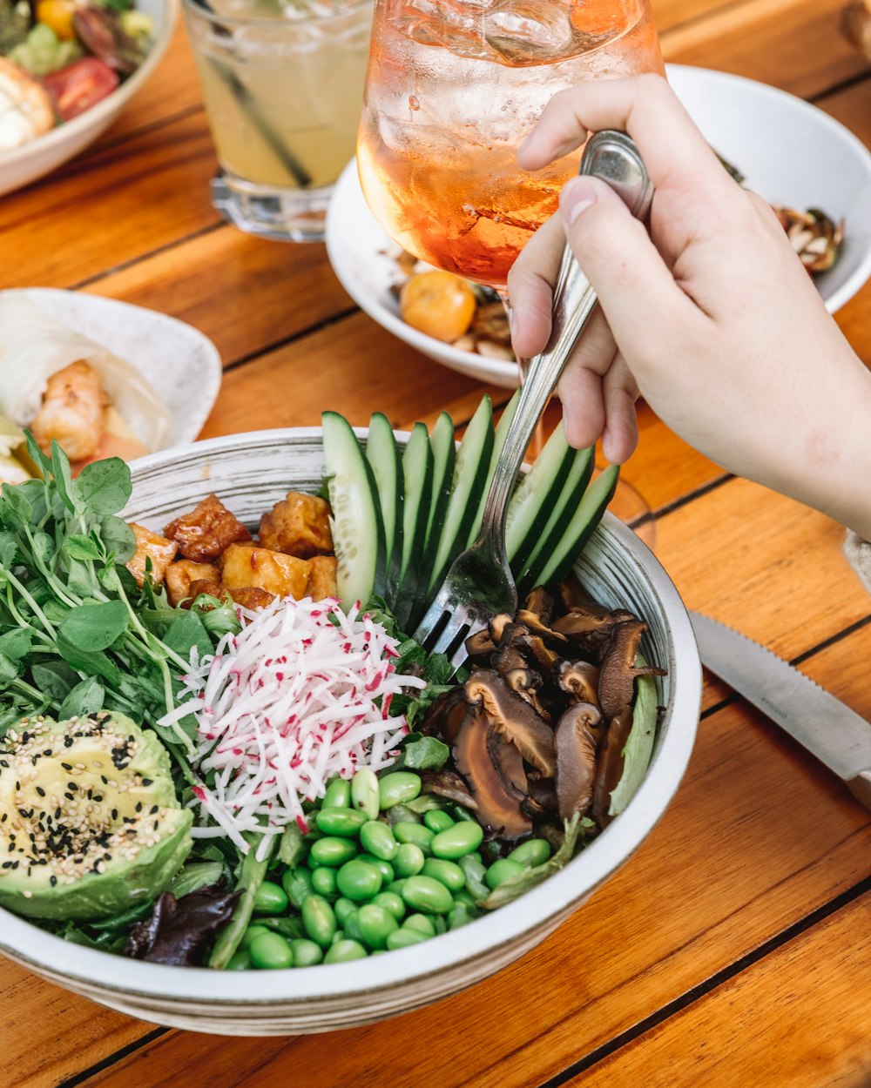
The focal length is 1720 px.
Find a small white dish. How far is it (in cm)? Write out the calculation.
Position in the image: (146, 351)
Endpoints: (26, 287), (213, 400)
Apparent span = sqrt((213 - 26)^2 + (400 - 287)^2) = 218 px
True span ≈ 9.3 cm
Distance from the camera = focal length * true span / apparent span = 1720 * 9.3 / 218 = 73.4 cm
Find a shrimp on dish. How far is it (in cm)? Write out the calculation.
Position in the image: (72, 412)
Endpoints: (66, 455), (82, 359)
Apparent span = sqrt((82 - 66)^2 + (455 - 359)^2) = 97 px
True span ≈ 3.9 cm
Distance from the camera = focal length * true span / apparent span = 1720 * 3.9 / 97 = 69.2 cm
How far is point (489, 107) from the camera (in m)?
0.55
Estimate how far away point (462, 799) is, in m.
0.52
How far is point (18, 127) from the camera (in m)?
0.80
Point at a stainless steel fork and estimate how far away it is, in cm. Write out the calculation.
Position in the image: (570, 312)
Endpoints: (449, 656), (627, 138)
Apparent span = sqrt((627 - 449)^2 + (656 - 138)^2) = 548 px
True span ≈ 17.4 cm
Distance from the camera = focal length * true span / apparent span = 1720 * 17.4 / 548 = 54.6 cm
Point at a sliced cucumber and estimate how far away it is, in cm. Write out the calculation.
Position in the image: (414, 519)
Endpoints: (403, 627), (422, 423)
Apparent span = sqrt((422 - 403)^2 + (627 - 423)^2) = 205 px
True span ≈ 7.0 cm
Distance from the camera = focal length * true span / apparent span = 1720 * 7.0 / 205 = 58.7 cm
